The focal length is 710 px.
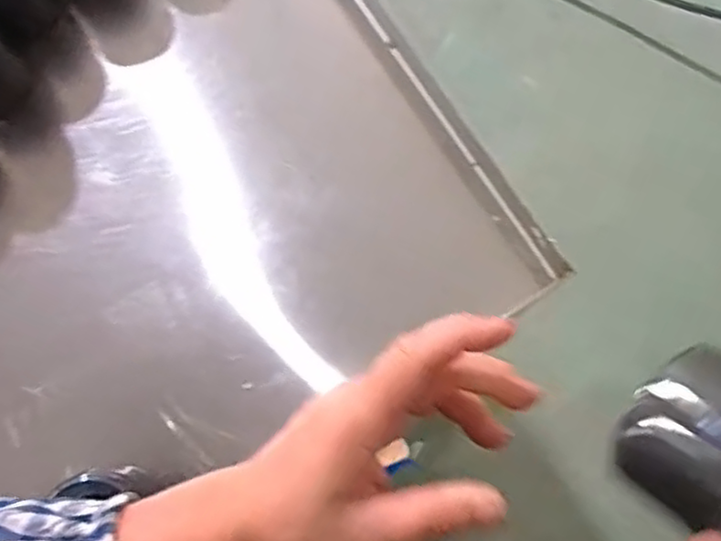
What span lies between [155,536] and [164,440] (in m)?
0.244

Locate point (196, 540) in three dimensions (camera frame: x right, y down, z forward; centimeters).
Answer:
(-6.8, 11.2, 28.7)

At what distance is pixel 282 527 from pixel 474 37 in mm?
1397

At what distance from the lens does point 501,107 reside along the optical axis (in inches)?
59.81

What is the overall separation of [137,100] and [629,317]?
144.6 cm

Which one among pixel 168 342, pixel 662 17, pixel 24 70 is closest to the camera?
pixel 168 342

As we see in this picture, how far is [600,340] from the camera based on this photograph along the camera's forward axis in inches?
69.60

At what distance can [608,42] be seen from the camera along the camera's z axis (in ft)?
4.915

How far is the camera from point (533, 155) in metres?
1.571

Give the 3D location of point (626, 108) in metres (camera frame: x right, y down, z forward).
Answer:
(0.580, -0.350, 1.553)

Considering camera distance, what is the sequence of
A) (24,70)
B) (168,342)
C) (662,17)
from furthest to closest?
(662,17) > (24,70) > (168,342)

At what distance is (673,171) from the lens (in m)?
1.603

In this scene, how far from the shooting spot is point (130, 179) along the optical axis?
56.6 cm

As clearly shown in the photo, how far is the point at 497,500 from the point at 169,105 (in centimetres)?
43.9

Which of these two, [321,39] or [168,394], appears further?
[321,39]

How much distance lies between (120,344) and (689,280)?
4.915 ft

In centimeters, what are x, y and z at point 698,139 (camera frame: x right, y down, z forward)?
(74.9, -28.7, 157.1)

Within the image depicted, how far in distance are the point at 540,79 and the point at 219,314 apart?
118.8cm

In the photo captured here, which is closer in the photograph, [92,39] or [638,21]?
[92,39]

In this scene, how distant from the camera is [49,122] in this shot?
23.51 inches

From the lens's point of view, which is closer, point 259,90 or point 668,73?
point 259,90

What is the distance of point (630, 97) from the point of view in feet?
5.066

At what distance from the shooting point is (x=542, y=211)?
1.630 meters
